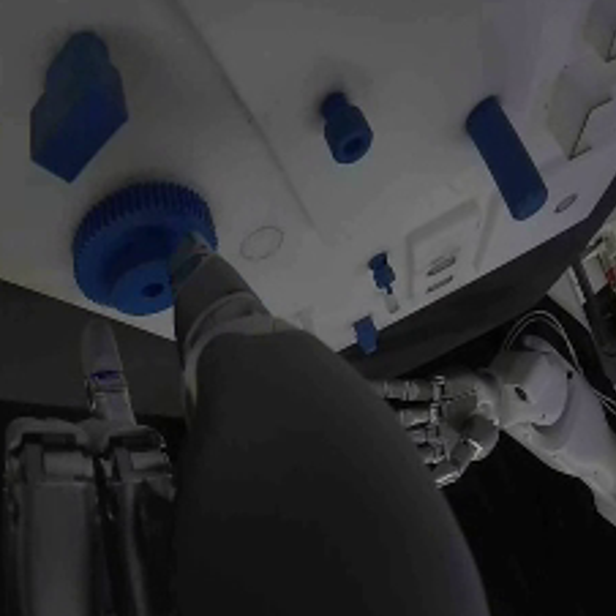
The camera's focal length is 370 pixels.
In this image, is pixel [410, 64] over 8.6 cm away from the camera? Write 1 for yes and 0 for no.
1
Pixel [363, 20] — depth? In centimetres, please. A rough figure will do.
9 cm.
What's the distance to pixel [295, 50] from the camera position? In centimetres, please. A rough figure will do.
9 cm.
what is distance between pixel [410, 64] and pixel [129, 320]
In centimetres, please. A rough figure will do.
17 cm.
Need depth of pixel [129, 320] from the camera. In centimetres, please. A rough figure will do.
19 cm.
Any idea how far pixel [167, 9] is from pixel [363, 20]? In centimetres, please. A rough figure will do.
5 cm.
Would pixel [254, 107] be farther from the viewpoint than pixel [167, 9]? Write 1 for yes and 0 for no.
1
